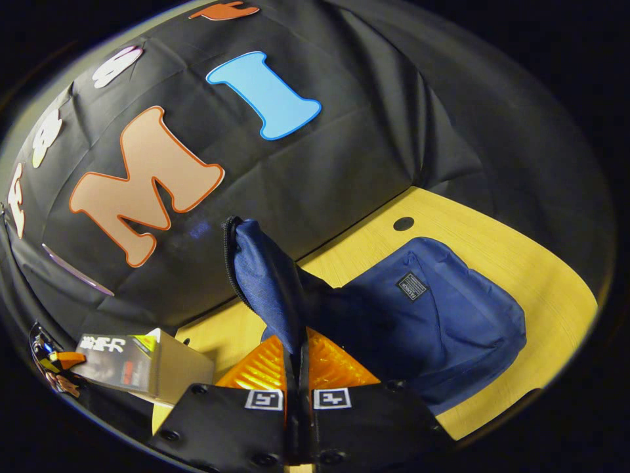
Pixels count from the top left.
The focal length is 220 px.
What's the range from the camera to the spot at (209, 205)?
~0.296 metres

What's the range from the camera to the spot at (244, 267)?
~0.106 metres

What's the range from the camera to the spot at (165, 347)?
~0.248 metres

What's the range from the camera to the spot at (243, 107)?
~0.234 metres

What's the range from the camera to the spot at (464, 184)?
~0.324 metres

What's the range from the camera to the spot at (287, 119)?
~0.261 metres

